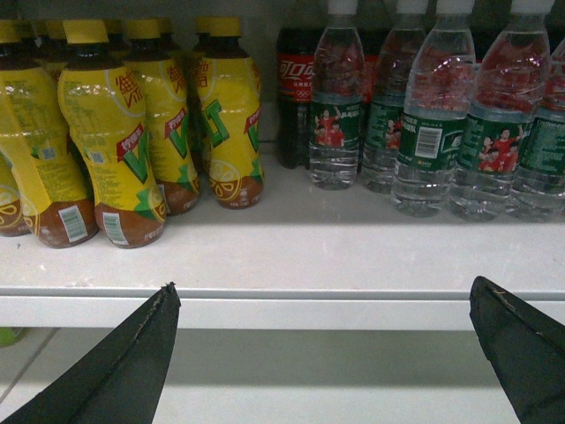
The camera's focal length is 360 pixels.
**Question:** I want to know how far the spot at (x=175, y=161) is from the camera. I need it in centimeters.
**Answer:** 38.7

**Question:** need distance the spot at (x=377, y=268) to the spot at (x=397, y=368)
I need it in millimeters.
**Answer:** 266

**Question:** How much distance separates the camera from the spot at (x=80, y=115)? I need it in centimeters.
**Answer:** 28.7

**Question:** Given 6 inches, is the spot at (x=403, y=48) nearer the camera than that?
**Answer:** No.

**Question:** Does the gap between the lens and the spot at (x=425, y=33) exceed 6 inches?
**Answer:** Yes.

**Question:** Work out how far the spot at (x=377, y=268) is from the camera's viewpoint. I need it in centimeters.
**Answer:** 33.9

